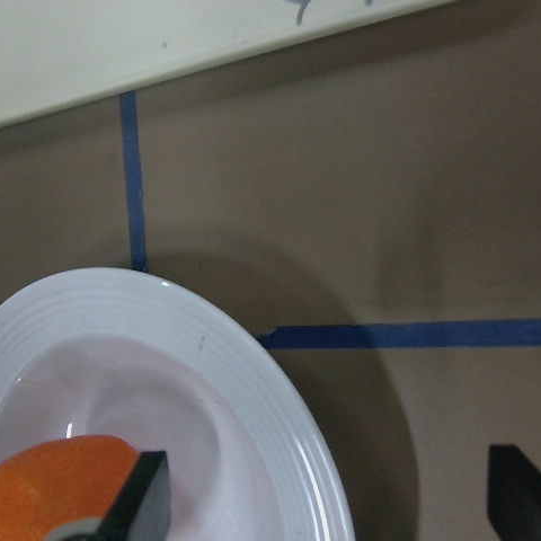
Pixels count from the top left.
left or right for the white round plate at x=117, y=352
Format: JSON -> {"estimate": "left"}
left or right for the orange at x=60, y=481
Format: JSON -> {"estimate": "left"}
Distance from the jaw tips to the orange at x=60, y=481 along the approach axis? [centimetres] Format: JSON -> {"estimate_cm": 4.3}
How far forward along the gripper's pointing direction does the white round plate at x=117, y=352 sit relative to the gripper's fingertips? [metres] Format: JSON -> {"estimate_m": 0.079}
